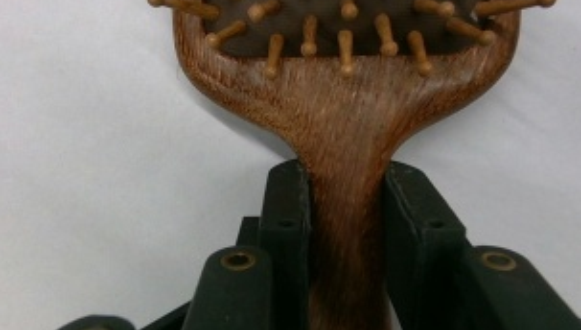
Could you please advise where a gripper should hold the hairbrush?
By its wooden handle
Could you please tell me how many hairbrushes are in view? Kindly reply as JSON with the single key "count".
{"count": 1}
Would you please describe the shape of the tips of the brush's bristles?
Rounded, like small knobs
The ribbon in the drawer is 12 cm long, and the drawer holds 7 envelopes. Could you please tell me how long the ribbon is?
12 cm
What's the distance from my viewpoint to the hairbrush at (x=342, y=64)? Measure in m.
0.084
